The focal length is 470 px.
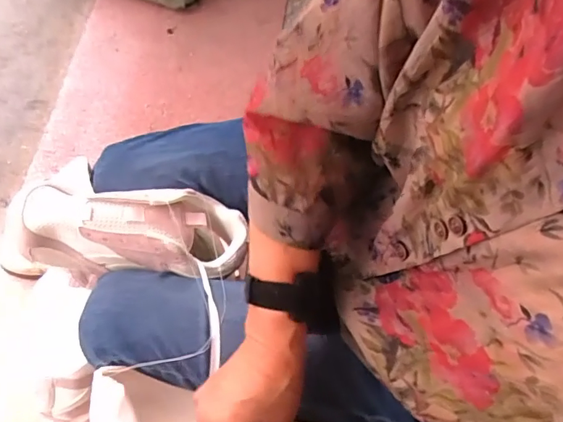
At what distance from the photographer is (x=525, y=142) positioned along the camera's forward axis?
0.224m

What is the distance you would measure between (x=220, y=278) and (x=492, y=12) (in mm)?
346

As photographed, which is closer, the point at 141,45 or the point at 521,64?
the point at 521,64

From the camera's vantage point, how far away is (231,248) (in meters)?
0.497

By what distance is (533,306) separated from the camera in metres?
0.243

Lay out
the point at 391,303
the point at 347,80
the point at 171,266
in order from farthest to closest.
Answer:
the point at 171,266 → the point at 391,303 → the point at 347,80

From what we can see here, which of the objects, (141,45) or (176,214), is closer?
(176,214)

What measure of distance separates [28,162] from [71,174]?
1.692ft

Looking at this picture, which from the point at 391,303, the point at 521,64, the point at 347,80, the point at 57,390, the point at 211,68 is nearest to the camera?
the point at 521,64

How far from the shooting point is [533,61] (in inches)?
8.31

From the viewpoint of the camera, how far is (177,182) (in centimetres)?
52.1

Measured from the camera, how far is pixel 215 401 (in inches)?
13.45

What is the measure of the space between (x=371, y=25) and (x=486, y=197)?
114mm

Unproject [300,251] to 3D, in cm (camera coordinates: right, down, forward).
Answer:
(1.2, 2.9, 34.7)

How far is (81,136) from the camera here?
3.402 feet

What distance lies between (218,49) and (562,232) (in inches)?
44.75

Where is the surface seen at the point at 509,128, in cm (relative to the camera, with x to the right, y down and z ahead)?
(9.9, -3.7, 22.2)

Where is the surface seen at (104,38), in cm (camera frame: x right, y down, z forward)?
(-47.5, -46.0, 120.8)

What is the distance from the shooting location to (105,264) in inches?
18.73

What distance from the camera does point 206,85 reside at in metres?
1.152

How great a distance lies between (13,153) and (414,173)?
102.3 cm

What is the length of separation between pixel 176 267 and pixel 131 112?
71.7cm

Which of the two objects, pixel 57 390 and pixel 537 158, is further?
pixel 57 390
